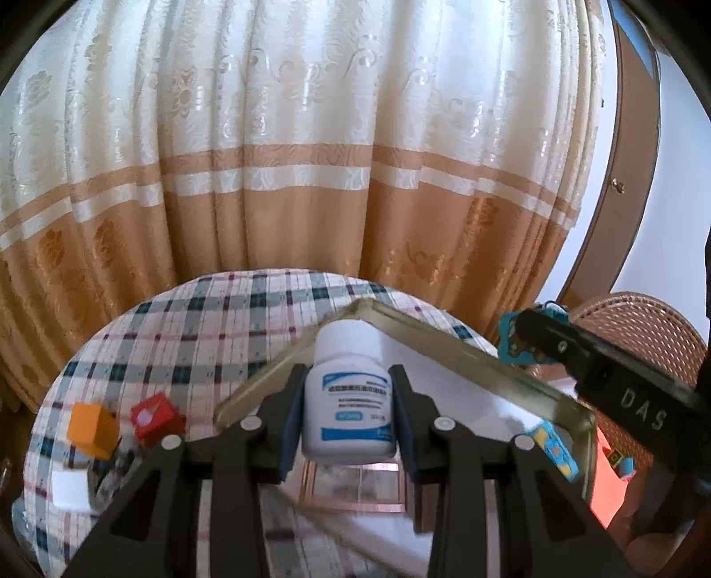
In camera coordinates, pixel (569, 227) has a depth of 53 cm.
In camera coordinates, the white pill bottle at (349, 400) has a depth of 9 cm.
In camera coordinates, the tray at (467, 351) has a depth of 24 cm.
